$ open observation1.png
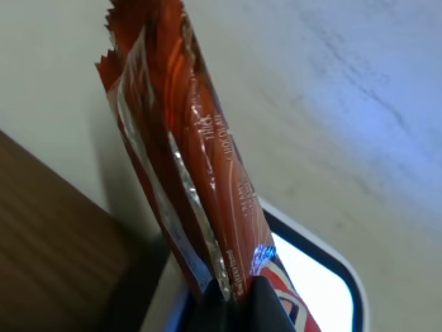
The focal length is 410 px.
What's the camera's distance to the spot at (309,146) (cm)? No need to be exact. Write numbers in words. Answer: Nineteen centimetres.
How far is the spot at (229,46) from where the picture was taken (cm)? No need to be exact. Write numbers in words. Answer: Eighteen centimetres.
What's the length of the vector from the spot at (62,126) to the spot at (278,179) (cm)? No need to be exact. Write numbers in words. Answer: Eleven centimetres.
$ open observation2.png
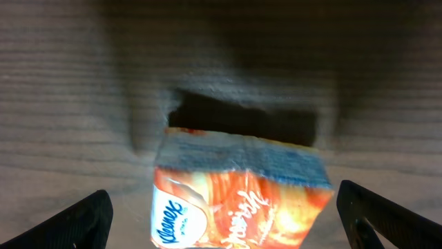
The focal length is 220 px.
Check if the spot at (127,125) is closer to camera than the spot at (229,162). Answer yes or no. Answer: No.
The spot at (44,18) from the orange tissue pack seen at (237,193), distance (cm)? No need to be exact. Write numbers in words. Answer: Ten centimetres.
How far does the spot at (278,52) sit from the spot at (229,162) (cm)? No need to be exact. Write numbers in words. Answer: Five centimetres.
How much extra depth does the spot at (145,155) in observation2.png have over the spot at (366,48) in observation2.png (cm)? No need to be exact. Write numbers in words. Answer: Three centimetres.
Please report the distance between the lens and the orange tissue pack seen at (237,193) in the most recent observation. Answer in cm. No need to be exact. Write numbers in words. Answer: Eight centimetres.
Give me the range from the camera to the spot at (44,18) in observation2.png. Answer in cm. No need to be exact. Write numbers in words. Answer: Nine centimetres.
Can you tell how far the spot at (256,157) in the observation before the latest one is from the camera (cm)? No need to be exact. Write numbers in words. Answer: Twenty centimetres.
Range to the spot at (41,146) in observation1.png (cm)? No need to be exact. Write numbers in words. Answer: Twenty-two centimetres.
